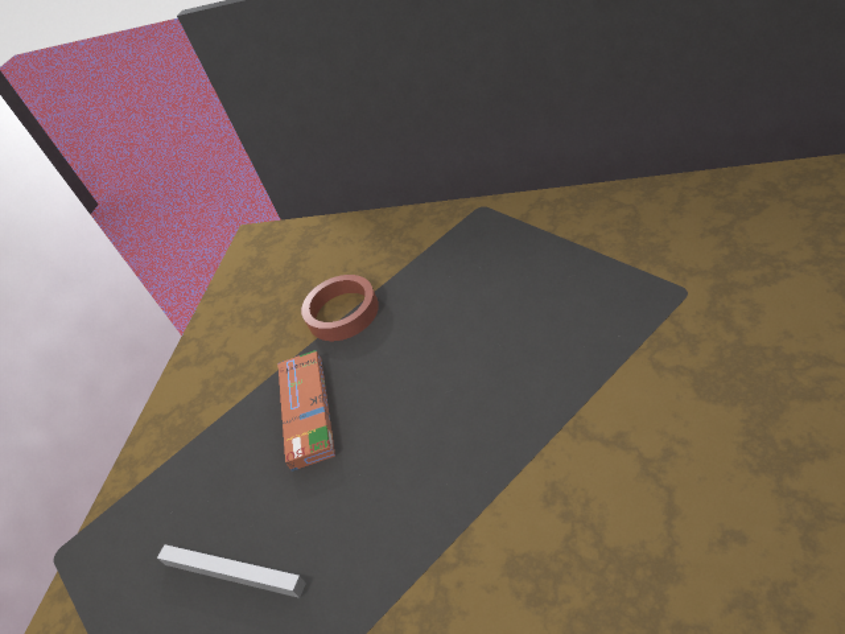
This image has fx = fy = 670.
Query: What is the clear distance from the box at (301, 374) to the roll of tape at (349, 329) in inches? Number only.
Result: 1.2
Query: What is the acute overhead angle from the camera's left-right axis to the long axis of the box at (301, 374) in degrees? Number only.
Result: 77
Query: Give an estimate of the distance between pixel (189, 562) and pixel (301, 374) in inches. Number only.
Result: 9.3
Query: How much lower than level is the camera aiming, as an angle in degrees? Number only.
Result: 43
